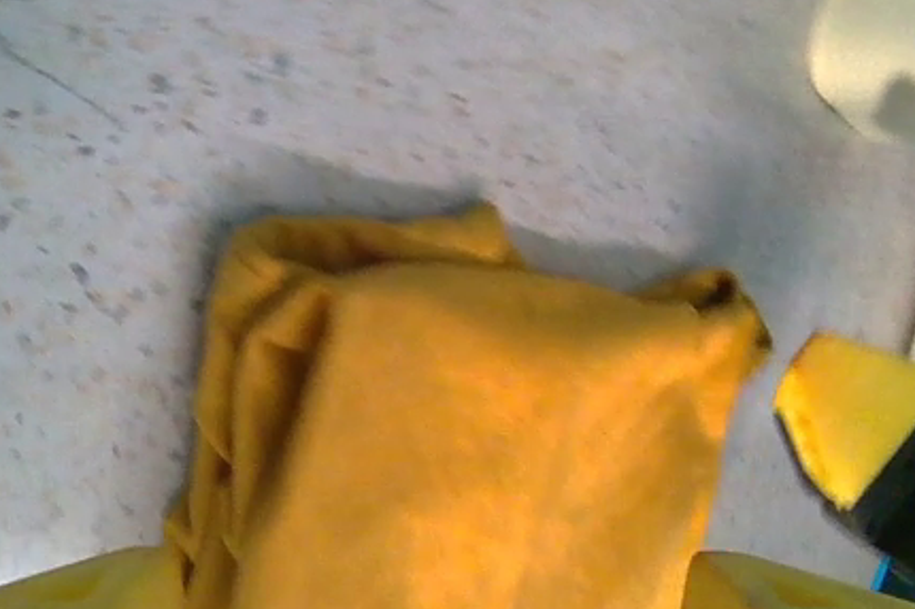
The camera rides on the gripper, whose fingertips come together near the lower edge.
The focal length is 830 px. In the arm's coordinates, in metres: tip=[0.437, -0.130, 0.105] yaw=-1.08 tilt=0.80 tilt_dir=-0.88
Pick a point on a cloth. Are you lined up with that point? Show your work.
Cloth: pixel (441, 520)
Spot straight below the gripper: (86, 359)
Error right in the image ≈ 0.068 m
Error up in the image ≈ -0.056 m
Image right, in the arm's axes = (cos(yaw), sin(yaw)) = (cos(-1.08), sin(-1.08)) = (0.471, -0.882)
Image up, in the arm's axes = (-sin(yaw), cos(yaw)) = (0.882, 0.471)
Move = error right × image right + error up × image up = 0.068 × (0.471, -0.882) + (-0.056) × (0.882, 0.471) = (-0.017, -0.086) m
New position = tip + move = (0.437, -0.130) + (-0.017, -0.086) = (0.420, -0.216) m
Distance to move = √((-0.017)² + (-0.086)²) = 0.088 m
Lined up (within 0.02 m)? 0.088 ≥ 0.02, so no
